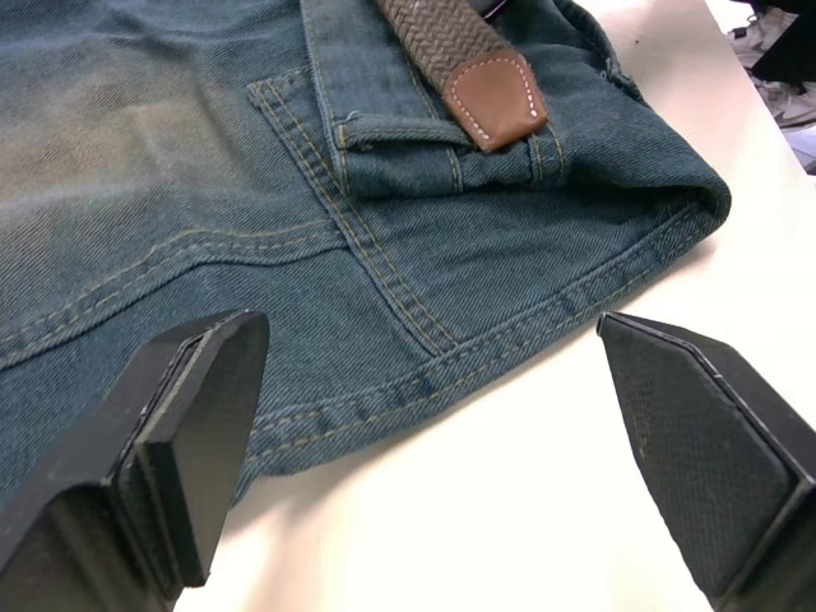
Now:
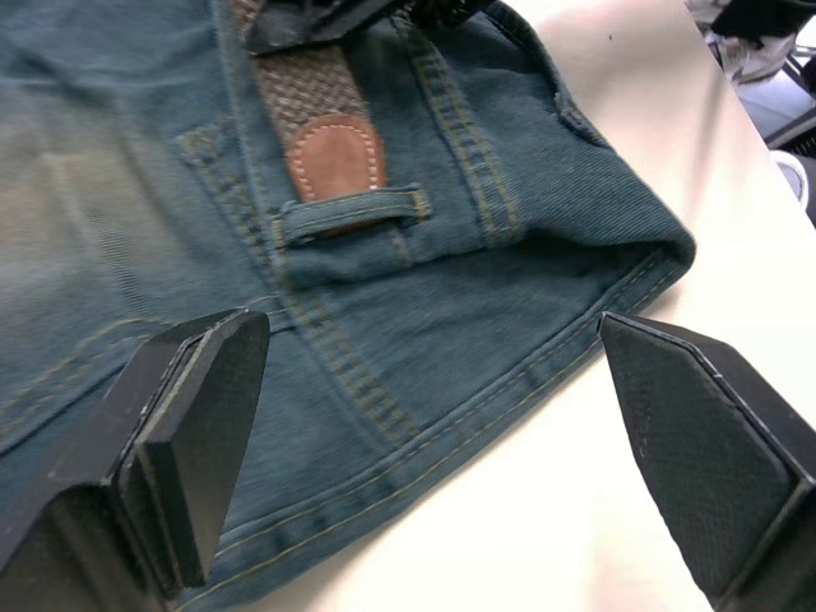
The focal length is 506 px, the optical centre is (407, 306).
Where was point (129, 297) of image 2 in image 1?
[196, 213]
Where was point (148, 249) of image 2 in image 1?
[215, 177]
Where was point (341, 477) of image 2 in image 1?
[384, 377]
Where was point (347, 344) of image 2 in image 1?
[394, 266]
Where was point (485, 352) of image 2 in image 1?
[525, 281]
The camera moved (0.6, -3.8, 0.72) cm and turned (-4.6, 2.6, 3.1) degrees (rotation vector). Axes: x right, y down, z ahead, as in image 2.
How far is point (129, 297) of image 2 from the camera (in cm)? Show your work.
Same point in image 1: (196, 213)
Lens distortion: small
With the camera's turn undone = (196, 213) rotated by (4.6, -2.6, -3.1) degrees = (158, 181)
Parallax in y = 181 - 297 = -116 px
Pixels from centre = 181 - 306 = -125 px
Depth = (focal length · move down - pixels from centre · move ahead) / parallax = (506 · (-3.8) - (-125) · 0.72) / (-116) = (-1922.8 - (-90)) / (-116) = -1832.8 / (-116) = 15.8 cm
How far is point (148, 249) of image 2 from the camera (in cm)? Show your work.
Same point in image 1: (215, 177)
Lens distortion: small
With the camera's turn undone = (215, 177) rotated by (4.6, -2.6, -3.1) degrees = (175, 142)
Parallax in y = 142 - 249 = -107 px
Pixels from centre = 142 - 306 = -164 px
Depth = (focal length · move down - pixels from centre · move ahead) / parallax = (506 · (-3.8) - (-164) · 0.72) / (-107) = (-1922.8 - (-118.08)) / (-107) = -1804.72 / (-107) = 16.9 cm
